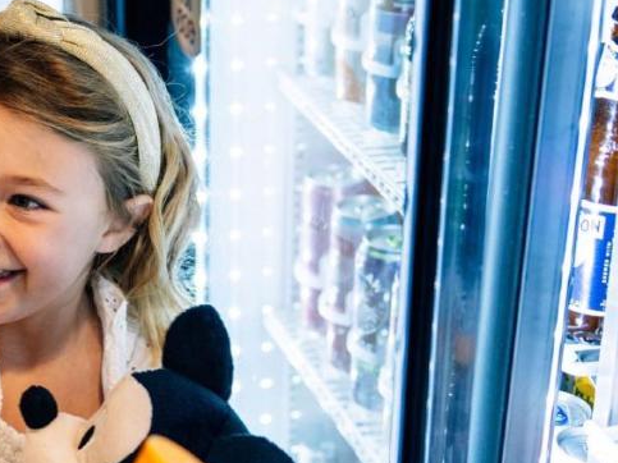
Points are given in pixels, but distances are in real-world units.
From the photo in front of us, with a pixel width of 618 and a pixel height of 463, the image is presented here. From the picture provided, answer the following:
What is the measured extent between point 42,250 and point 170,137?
0.86ft

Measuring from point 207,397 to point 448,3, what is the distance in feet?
1.37

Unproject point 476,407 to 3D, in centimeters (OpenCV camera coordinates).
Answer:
(14, 15, 132)

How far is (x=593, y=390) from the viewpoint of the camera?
1633 mm

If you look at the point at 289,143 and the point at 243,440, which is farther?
the point at 289,143

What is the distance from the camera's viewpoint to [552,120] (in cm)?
123

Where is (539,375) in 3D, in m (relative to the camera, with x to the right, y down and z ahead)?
(0.19, 0.12, 1.31)

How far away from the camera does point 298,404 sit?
2.36 meters

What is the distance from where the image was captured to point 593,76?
1216mm

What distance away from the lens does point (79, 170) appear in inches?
59.8

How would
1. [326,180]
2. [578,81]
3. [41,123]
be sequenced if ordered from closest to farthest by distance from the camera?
[578,81] < [41,123] < [326,180]

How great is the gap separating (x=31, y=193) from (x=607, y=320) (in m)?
0.57

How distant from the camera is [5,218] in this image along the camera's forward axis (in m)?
1.48

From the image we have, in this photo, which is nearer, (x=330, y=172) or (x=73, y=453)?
(x=73, y=453)

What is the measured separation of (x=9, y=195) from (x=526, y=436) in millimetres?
557

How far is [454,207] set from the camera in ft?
4.19

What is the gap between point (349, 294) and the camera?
196cm

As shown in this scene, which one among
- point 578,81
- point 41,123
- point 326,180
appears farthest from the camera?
point 326,180

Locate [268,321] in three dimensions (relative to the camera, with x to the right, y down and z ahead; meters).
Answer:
(-0.06, 0.13, 2.21)

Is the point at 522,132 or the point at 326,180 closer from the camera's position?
the point at 522,132

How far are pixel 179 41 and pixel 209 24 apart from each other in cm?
5

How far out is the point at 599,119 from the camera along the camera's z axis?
1.49 m

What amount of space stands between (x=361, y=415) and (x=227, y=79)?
1.69 feet
